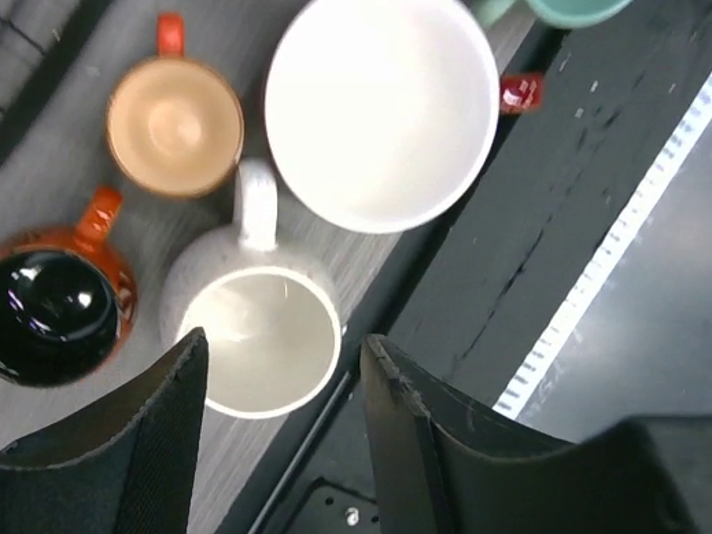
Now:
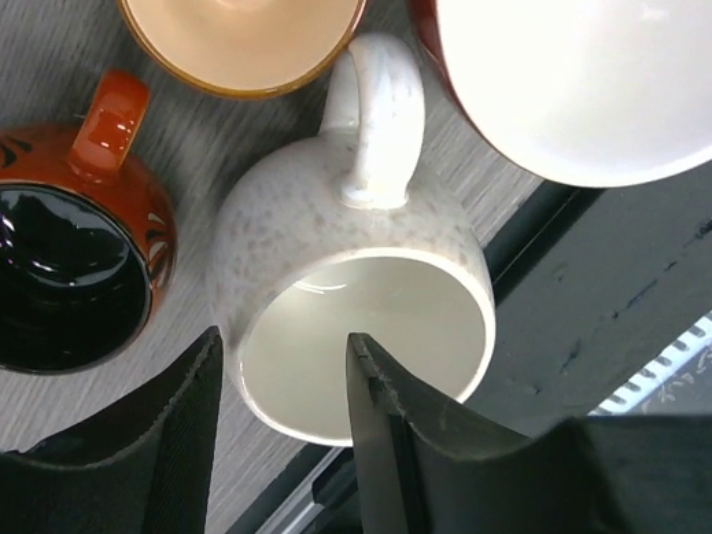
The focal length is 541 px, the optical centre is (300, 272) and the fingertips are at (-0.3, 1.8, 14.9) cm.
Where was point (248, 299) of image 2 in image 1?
[183, 305]
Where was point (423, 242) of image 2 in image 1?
[284, 264]
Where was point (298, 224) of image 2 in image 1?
[213, 261]
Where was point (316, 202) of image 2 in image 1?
[223, 250]
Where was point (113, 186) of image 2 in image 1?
[98, 252]
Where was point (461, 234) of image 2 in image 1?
[311, 264]
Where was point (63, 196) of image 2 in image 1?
[68, 256]
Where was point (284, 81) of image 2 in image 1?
[202, 186]
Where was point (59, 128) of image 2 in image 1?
[64, 225]
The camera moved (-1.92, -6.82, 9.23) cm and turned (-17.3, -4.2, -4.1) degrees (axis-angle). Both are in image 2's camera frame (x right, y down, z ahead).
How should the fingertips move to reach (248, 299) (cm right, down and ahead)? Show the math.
Match in image 1: (183, 305)
Lens distortion: small
Without the rotation = (183, 305) rotated by (17.3, 4.2, 4.1) degrees = (225, 132)
Disparity in y = 132 - 299 = -167 px
Pixels from centre = 132 - 272 = -140 px
Depth = (focal length × move down - pixels from centre × move ahead) / disparity = (541 × (-6.82) - (-140) × 9.23) / (-167) = (-3689.62 - (-1292.2)) / (-167) = -2397.42 / (-167) = 14.4 cm
Right of the camera = (x - centre x) × depth / focal length = (248 - 300) × 14.4 / 541 = -1.4 cm
Down from the camera = (y - centre y) × depth / focal length = (299 - 272) × 14.4 / 541 = 0.7 cm
Offset = (right, down, depth) - fingertips = (-1.4, 0.7, 14.4) - (-0.3, 1.8, 14.9) = (-1.1, -1.1, -0.5) cm
Would closing now pinch that exact spot? maybe
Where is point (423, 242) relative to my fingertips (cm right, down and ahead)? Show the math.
Match in image 1: (284, 264)
Lens distortion: small
Without the rotation = (284, 264) rotated by (17.3, 4.2, 4.1) degrees = (331, 95)
Disparity in y = 95 - 242 = -147 px
Pixels from centre = 95 - 272 = -177 px
Depth = (focal length × move down - pixels from centre × move ahead) / disparity = (541 × (-6.82) - (-177) × 9.23) / (-147) = (-3689.62 - (-1633.71)) / (-147) = -2055.91 / (-147) = 14.0 cm
Right of the camera = (x - centre x) × depth / focal length = (423 - 300) × 14.0 / 541 = 3.2 cm
Down from the camera = (y - centre y) × depth / focal length = (242 - 272) × 14.0 / 541 = -0.8 cm
Offset = (right, down, depth) - fingertips = (3.2, -0.8, 14.0) - (-0.3, 1.8, 14.9) = (3.5, -2.6, -0.9) cm
Would closing now pinch that exact spot? no
